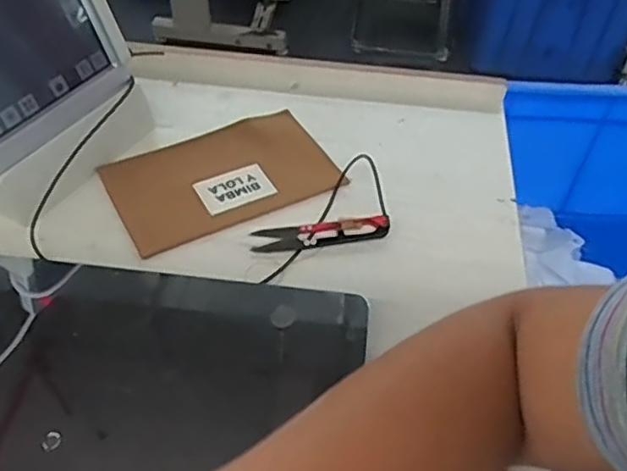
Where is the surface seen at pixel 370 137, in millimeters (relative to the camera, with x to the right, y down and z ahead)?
(51, -88, 559)

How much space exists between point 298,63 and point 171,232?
231 mm

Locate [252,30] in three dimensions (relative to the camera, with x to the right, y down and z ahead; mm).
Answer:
(-205, -689, 2095)

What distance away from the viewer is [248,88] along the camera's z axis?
613 millimetres

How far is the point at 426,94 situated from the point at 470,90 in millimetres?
43

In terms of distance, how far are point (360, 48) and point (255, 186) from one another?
67.57 inches

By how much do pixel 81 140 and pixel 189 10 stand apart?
5.666ft

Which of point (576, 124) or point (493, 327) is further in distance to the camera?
point (576, 124)

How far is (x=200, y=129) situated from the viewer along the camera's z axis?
1.903 feet

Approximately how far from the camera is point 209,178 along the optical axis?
1.696 ft

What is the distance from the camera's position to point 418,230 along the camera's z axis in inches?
19.17

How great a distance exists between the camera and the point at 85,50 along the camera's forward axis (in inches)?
19.70

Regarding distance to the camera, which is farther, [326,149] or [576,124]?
[576,124]

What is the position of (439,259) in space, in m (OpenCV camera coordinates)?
(0.096, 0.018, 0.475)

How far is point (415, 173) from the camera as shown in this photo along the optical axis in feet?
1.739

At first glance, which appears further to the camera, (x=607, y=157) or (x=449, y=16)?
(x=449, y=16)

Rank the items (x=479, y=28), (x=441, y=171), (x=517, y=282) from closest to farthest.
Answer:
1. (x=517, y=282)
2. (x=441, y=171)
3. (x=479, y=28)

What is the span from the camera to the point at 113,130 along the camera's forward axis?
20.51 inches

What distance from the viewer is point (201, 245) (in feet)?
1.538

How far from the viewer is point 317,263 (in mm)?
457

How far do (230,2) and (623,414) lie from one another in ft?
7.011

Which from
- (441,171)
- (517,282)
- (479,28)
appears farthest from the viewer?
(479,28)

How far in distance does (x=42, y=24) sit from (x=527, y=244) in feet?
1.732
